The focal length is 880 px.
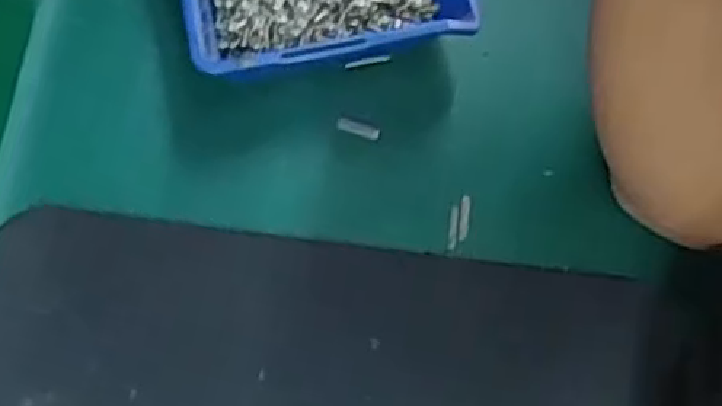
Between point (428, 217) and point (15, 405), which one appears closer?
point (15, 405)

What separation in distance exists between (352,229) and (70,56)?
0.149 metres

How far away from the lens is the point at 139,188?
1.272 ft

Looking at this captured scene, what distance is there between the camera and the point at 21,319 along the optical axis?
36.6 centimetres

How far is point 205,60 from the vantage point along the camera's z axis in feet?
1.112

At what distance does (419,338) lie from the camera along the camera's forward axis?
1.245 feet

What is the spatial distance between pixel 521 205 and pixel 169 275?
0.160 m

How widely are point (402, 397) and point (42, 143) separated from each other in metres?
0.191

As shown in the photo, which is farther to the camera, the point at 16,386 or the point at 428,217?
the point at 428,217

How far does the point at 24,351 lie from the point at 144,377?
51 mm

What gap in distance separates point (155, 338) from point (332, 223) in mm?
90

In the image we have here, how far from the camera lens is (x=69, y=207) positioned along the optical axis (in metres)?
0.378

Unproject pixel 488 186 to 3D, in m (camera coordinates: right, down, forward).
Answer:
(0.058, -0.008, 0.401)

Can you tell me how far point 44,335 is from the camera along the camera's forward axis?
0.366m

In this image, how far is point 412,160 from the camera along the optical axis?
401 millimetres

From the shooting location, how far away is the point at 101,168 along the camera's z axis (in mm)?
385

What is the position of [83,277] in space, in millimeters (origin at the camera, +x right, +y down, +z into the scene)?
(-118, 31, 372)

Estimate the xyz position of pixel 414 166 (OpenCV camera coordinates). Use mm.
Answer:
(24, -17, 401)

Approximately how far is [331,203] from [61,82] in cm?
13.2

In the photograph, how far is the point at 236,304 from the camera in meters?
0.375
